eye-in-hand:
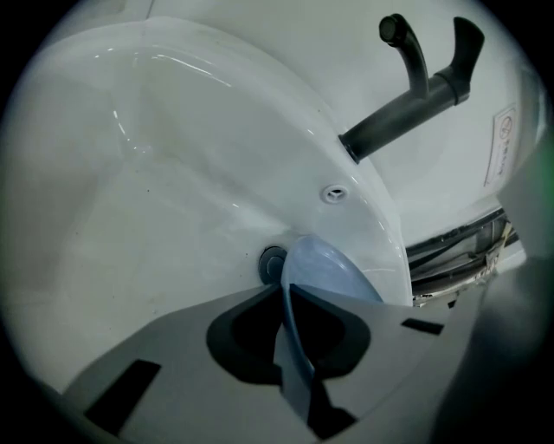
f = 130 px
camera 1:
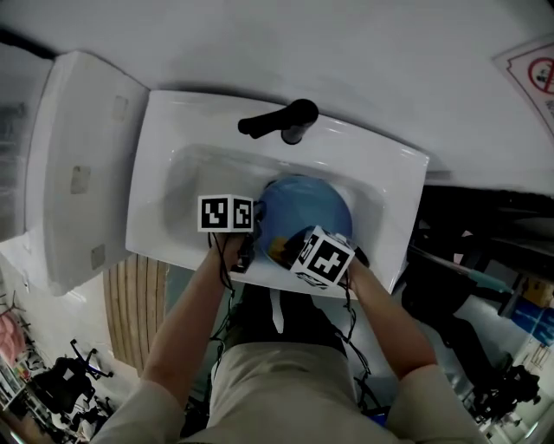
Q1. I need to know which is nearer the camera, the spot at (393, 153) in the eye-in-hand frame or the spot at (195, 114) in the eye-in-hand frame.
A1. spot at (195, 114) in the eye-in-hand frame

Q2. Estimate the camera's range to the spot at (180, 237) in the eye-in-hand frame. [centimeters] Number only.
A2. 10.6

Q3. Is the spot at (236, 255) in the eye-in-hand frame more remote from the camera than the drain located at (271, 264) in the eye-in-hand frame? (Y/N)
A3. N

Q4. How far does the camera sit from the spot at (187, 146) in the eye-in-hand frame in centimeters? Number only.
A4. 9.9

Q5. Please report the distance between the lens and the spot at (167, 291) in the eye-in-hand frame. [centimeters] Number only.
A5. 8.8

